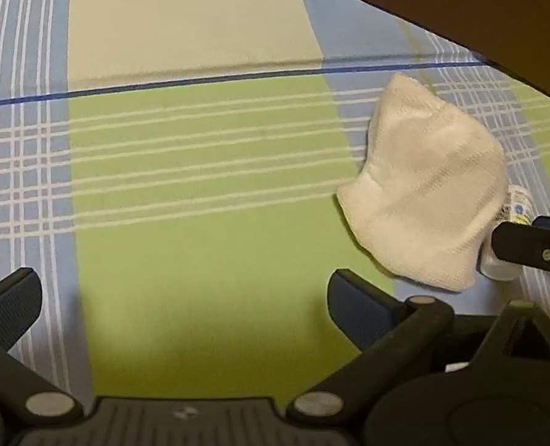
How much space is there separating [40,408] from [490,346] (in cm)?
7.8

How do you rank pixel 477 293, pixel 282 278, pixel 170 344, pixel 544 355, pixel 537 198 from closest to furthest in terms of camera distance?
pixel 544 355 → pixel 170 344 → pixel 282 278 → pixel 477 293 → pixel 537 198

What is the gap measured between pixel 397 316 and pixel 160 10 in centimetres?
21.9

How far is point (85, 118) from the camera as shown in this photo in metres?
0.212

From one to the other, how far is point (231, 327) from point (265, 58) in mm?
147

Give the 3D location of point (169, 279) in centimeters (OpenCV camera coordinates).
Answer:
(-4.6, 2.6, 20.0)

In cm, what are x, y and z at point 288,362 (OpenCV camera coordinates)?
(0.8, 6.3, 20.1)

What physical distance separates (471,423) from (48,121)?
0.221m

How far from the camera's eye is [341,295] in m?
0.139

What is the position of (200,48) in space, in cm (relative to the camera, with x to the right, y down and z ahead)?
(-4.0, -9.6, 23.9)

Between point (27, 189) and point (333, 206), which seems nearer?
point (27, 189)

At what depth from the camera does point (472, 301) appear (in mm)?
231

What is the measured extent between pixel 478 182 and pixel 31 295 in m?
0.189

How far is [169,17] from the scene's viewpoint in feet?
0.789

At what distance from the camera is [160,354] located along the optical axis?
0.190m

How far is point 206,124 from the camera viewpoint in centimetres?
22.6

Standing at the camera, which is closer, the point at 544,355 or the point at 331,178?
the point at 544,355

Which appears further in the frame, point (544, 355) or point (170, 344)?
point (170, 344)

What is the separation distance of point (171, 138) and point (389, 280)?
5.09 inches

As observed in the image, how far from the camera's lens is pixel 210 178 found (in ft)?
0.719

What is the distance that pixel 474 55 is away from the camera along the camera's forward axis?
0.287m

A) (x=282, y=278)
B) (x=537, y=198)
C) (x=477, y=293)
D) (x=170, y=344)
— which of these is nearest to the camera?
(x=170, y=344)

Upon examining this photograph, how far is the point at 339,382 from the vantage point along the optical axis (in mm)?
73
